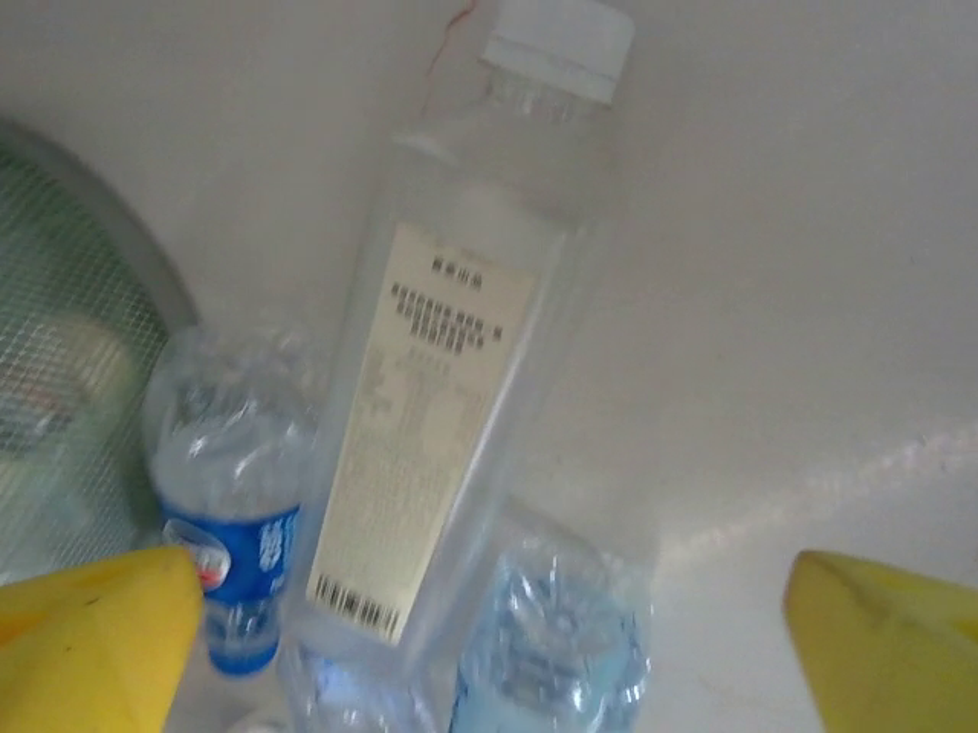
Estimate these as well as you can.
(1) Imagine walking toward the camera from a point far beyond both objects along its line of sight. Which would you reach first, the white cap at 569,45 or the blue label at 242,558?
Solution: the blue label
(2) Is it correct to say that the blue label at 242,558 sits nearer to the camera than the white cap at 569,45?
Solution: no
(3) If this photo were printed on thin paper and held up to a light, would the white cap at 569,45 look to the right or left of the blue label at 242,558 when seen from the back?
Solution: left
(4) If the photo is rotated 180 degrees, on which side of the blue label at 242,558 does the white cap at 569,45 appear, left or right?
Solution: left
